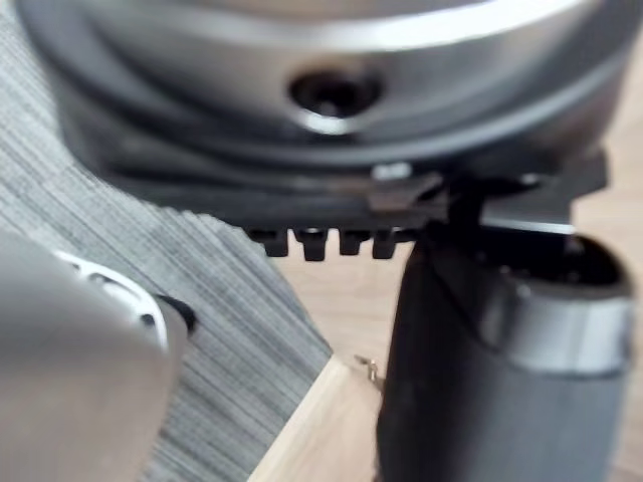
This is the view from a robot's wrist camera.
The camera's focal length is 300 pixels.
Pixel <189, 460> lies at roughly 54 centimeters from the camera.
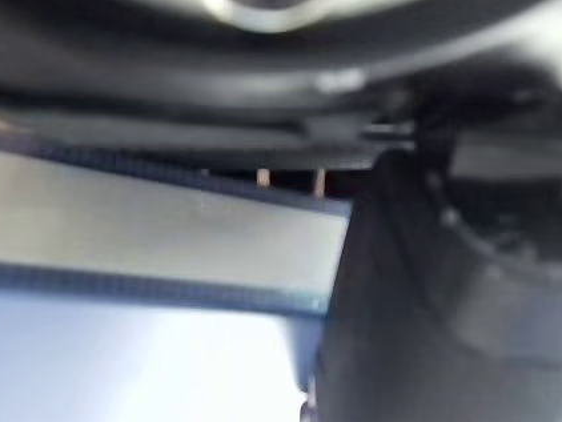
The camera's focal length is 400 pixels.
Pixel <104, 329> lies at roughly 7 centimeters from the camera.
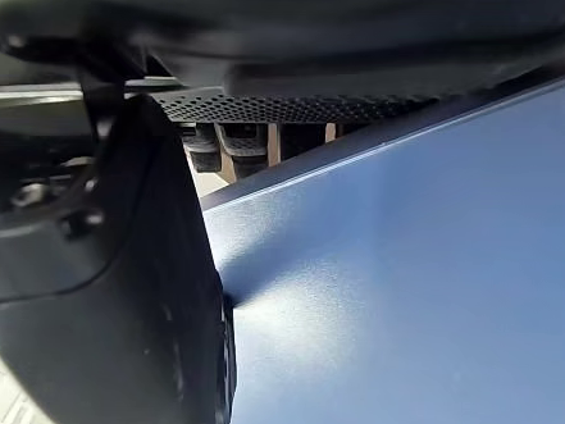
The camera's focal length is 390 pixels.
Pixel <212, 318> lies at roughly 8 centimeters from the camera.
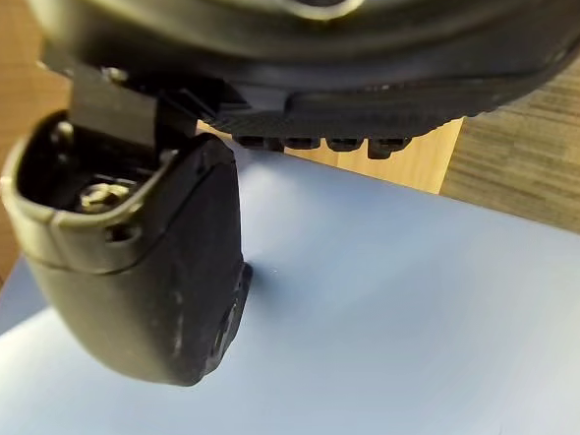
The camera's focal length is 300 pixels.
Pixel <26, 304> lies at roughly 13 centimeters from the camera.
